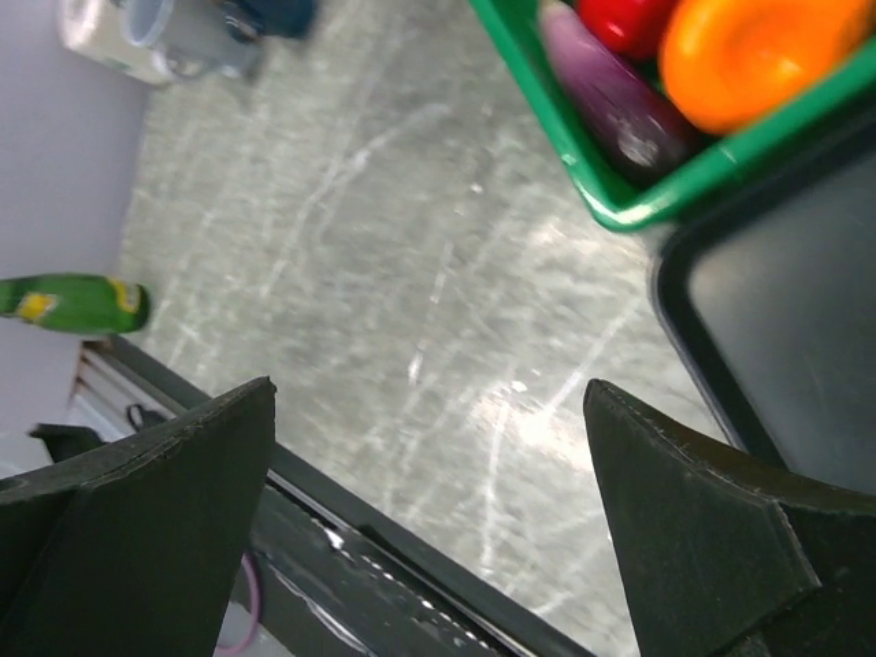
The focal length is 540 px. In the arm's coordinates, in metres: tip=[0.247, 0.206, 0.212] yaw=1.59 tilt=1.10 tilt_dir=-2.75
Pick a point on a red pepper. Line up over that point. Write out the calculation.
Red pepper: at (631, 26)
Spot straight below the gripper: (643, 387)
Offset right in the picture ≈ 0.017 m (measured in the arm's xy plane; from this camera angle, the point appears left of the landing spot)
Offset up in the picture ≈ 0.187 m
Picture right, in the arm's axes = (cos(yaw), sin(yaw)) = (cos(1.59), sin(1.59)) = (-0.019, 1.000)
Picture up, in the arm's axes = (-sin(yaw), cos(yaw)) = (-1.000, -0.019)
Move = offset right × picture right + offset up × picture up = 0.017 × (-0.019, 1.000) + 0.187 × (-1.000, -0.019) = (-0.187, 0.013) m
Target = tip + move = (0.247, 0.206) + (-0.187, 0.013) = (0.060, 0.219) m
Length of the move = √((-0.187)² + 0.013²) = 0.187 m
Lined up before moving (within 0.02 m)? 0.187 ≥ 0.02, so no
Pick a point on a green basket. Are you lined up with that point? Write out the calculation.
Green basket: at (734, 158)
Spot straight below the gripper: (643, 387)
Offset right in the picture ≈ 0.062 m
Offset up in the picture ≈ 0.101 m
Picture right, in the arm's axes = (cos(yaw), sin(yaw)) = (cos(1.59), sin(1.59)) = (-0.019, 1.000)
Picture up, in the arm's axes = (-sin(yaw), cos(yaw)) = (-1.000, -0.019)
Move = offset right × picture right + offset up × picture up = 0.062 × (-0.019, 1.000) + 0.101 × (-1.000, -0.019) = (-0.102, 0.060) m
Target = tip + move = (0.247, 0.206) + (-0.102, 0.060) = (0.145, 0.266) m
Length of the move = √((-0.102)² + 0.060²) = 0.118 m
Lined up (within 0.02 m)? 0.118 ≥ 0.02, so no
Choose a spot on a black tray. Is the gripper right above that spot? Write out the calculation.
Black tray: at (764, 288)
Spot straight below the gripper: (643, 387)
Offset right in the picture ≈ 0.064 m
Offset up in the picture ≈ 0.052 m
Picture right, in the arm's axes = (cos(yaw), sin(yaw)) = (cos(1.59), sin(1.59)) = (-0.019, 1.000)
Picture up, in the arm's axes = (-sin(yaw), cos(yaw)) = (-1.000, -0.019)
Move = offset right × picture right + offset up × picture up = 0.064 × (-0.019, 1.000) + 0.052 × (-1.000, -0.019) = (-0.053, 0.063) m
Target = tip + move = (0.247, 0.206) + (-0.053, 0.063) = (0.194, 0.269) m
Length of the move = √((-0.053)² + 0.063²) = 0.082 m
Lined up (within 0.02 m)? 0.082 ≥ 0.02, so no
